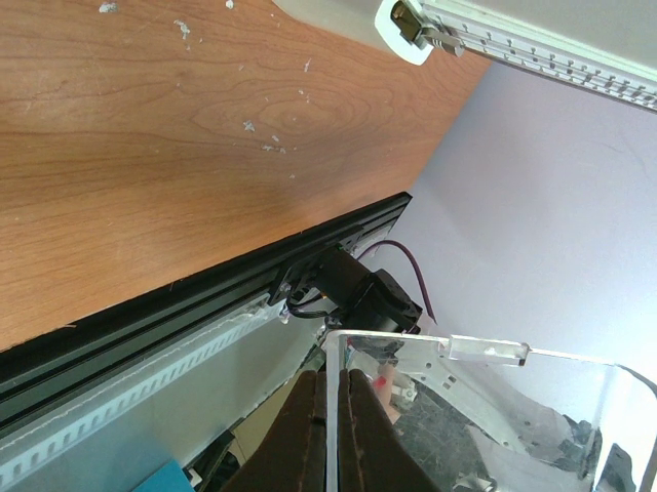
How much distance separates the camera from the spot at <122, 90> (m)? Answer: 0.16 m
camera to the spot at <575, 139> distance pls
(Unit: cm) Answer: 62 cm
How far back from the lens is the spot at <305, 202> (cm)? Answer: 39 cm
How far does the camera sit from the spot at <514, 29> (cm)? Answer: 14 cm
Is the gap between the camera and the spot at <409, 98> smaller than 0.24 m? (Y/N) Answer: N
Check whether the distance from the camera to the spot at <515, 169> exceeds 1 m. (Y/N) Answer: N
